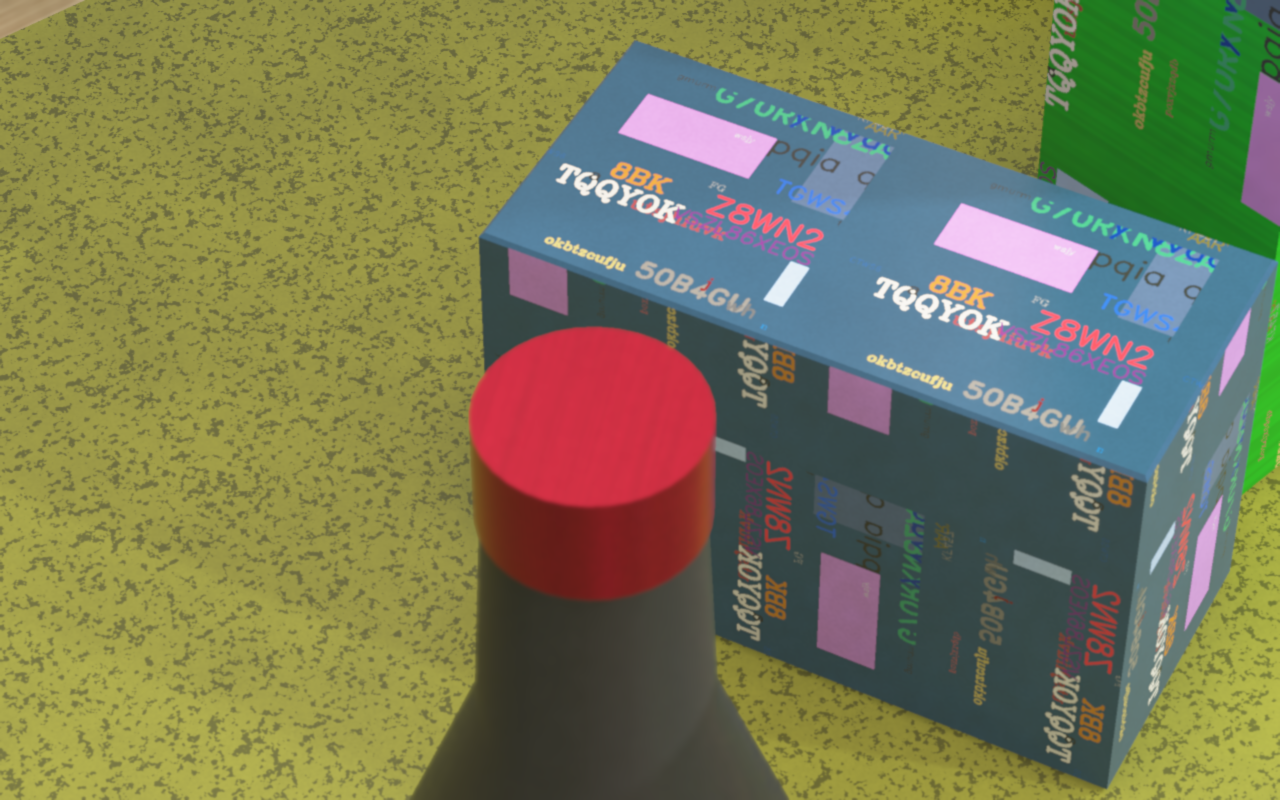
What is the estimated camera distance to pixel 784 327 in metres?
0.705

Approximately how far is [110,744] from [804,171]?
0.548 feet

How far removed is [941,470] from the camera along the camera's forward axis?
27.71 inches

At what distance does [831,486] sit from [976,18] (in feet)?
0.660

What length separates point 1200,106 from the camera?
73.7 centimetres

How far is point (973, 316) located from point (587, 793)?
21.1 centimetres

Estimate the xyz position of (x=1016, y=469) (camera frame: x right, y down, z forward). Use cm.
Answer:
(6.5, 1.2, 69.4)

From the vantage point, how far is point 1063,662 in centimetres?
72.3

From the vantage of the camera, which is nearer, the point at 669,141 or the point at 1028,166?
the point at 669,141

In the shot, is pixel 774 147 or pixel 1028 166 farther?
pixel 1028 166

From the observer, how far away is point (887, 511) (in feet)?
2.357

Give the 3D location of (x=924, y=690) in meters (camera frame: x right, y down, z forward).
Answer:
(0.053, 0.054, 0.747)

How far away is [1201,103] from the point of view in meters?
0.736

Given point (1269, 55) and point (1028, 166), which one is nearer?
point (1269, 55)

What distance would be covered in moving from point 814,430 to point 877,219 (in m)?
0.041

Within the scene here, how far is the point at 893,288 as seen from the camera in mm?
712

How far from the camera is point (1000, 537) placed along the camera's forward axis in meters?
0.708

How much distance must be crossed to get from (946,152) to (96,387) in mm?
188

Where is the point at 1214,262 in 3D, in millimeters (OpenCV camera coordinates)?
(102, -24, 716)

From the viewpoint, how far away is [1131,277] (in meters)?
0.714
